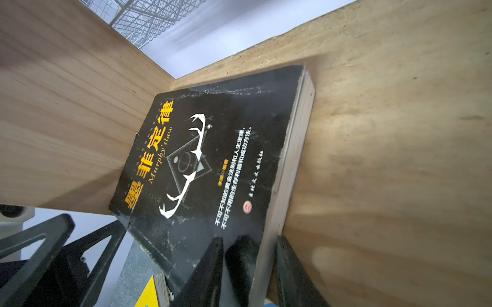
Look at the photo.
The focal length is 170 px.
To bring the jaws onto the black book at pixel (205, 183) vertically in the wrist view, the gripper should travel 1 centimeter up.
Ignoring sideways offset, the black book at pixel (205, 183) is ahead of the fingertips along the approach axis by 4 centimeters.
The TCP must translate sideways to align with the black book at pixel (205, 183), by 3 centimeters left.
